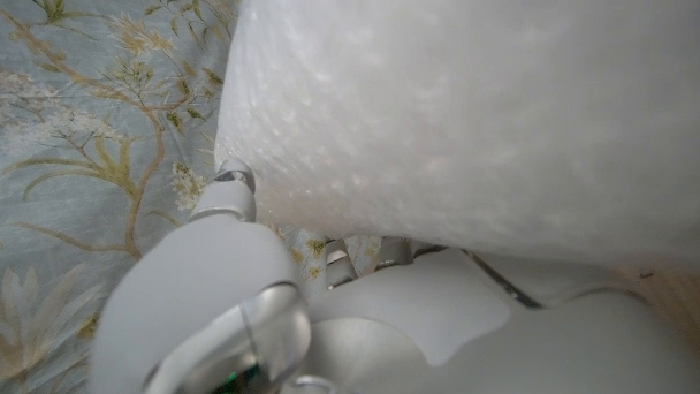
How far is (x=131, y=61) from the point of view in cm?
47.8

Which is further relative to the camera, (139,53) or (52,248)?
(139,53)

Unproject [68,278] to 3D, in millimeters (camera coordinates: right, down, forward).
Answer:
(-336, 89, 304)

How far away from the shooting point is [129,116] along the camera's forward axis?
430mm

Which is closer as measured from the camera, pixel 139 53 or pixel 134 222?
pixel 134 222

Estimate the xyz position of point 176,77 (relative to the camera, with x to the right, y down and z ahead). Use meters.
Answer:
(-0.351, -0.221, 0.527)

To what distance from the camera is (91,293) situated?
31.5cm

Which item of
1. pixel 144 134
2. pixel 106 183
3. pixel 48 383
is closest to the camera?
pixel 48 383

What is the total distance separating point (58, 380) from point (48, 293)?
0.088 metres

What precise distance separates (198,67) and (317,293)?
53.1 centimetres

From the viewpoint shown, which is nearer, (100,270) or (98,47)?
(100,270)

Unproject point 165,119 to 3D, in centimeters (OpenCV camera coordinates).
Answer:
(-33.7, -13.0, 47.2)

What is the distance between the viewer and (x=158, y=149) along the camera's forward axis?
44.2cm

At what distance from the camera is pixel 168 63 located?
1.735ft

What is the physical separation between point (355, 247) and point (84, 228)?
519 millimetres

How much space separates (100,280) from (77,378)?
0.099 metres

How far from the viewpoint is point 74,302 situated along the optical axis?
0.988 feet

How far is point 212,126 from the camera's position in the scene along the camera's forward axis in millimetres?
549

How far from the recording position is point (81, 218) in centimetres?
33.3

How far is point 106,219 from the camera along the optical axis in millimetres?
352

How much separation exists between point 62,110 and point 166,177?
0.148 metres

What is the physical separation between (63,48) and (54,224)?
0.281m

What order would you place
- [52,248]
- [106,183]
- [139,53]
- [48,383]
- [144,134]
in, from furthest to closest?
[139,53], [144,134], [106,183], [52,248], [48,383]
